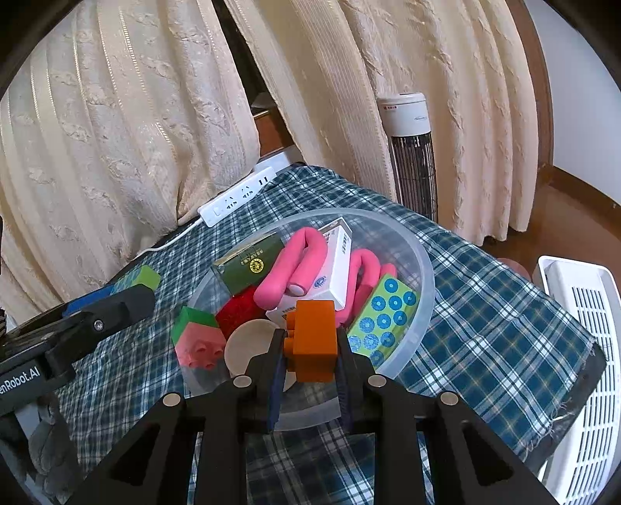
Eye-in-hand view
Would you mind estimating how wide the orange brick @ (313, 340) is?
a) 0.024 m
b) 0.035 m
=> a
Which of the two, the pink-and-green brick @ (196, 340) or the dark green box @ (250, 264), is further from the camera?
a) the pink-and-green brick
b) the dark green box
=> b
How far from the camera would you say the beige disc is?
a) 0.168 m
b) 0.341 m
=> a
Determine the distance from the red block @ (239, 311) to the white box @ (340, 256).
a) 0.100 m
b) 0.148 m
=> a
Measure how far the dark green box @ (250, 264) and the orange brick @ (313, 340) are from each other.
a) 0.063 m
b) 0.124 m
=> b
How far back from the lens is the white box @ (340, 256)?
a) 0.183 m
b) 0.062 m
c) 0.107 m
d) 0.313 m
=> a
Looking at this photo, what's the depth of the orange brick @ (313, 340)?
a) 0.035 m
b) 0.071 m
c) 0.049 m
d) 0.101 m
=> d
